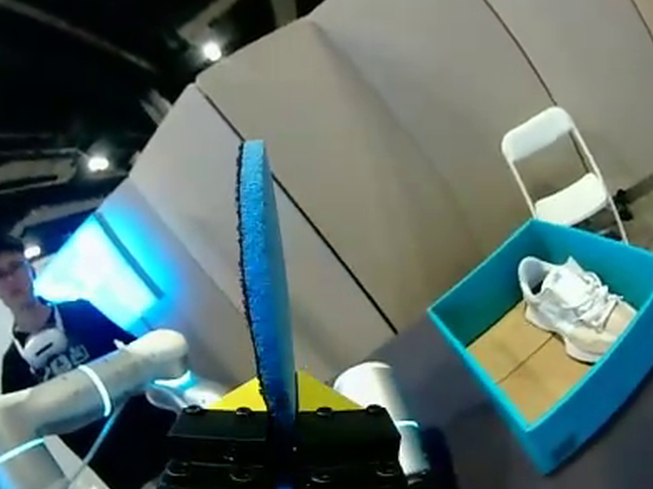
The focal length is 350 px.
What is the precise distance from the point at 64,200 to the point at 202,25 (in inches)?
123.44

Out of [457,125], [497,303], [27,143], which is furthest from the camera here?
[27,143]

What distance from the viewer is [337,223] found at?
1.621 m

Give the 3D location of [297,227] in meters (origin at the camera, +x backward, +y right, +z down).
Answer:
(-1.596, -0.132, -0.080)

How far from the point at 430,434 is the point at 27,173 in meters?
5.142

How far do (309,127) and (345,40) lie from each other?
552mm

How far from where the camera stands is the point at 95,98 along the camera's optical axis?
3.528 m

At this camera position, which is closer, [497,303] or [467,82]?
[497,303]

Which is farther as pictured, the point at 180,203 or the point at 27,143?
the point at 27,143

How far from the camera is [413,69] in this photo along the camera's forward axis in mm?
1598

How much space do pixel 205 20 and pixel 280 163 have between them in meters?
3.395

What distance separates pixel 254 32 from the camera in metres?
3.878

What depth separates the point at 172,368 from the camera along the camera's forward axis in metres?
0.628

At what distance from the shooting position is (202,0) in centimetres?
327.5

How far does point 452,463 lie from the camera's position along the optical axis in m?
0.466

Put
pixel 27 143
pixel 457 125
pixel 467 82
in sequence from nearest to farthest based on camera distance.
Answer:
1. pixel 467 82
2. pixel 457 125
3. pixel 27 143

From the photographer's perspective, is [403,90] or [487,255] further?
[487,255]

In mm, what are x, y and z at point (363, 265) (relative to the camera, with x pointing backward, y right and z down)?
(-1668, 179, 99)

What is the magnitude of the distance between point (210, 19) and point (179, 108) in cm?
307.5

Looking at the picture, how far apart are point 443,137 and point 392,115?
0.294m

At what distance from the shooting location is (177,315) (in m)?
1.938

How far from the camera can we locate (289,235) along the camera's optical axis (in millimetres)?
1615

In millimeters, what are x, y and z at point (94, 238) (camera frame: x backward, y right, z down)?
(-1680, -1312, -34)
